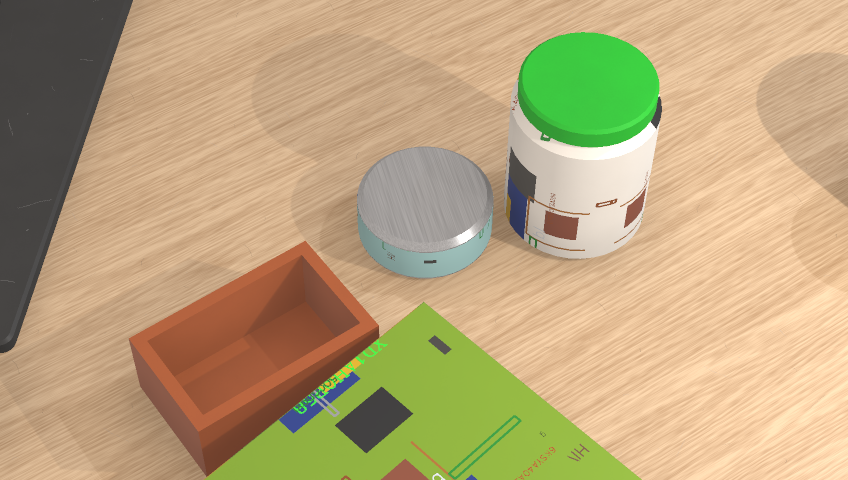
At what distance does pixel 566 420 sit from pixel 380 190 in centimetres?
20.8

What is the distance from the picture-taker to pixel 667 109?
1091 mm

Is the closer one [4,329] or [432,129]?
[4,329]

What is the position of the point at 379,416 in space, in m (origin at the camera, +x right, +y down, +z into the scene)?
(-0.024, 0.096, 0.876)

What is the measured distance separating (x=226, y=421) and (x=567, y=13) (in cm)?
42.6

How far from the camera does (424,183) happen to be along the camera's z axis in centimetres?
100.4

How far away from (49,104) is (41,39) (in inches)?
2.46

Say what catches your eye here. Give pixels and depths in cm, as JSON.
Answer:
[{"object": "jar", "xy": [581, 144], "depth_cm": 92.6}, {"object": "can", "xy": [425, 212], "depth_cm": 98.9}]

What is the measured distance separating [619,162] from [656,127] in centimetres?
3.2

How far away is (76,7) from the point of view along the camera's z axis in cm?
113.1

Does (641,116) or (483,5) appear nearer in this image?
(641,116)

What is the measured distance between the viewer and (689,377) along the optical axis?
958 mm

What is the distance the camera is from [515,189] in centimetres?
99.0

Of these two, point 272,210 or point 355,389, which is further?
point 272,210

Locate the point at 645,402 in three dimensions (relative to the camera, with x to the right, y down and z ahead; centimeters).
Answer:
(13.0, 9.6, 94.7)

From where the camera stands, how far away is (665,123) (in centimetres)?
108.3

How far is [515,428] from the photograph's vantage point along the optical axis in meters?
0.872

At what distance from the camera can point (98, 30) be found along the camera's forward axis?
111.7 cm
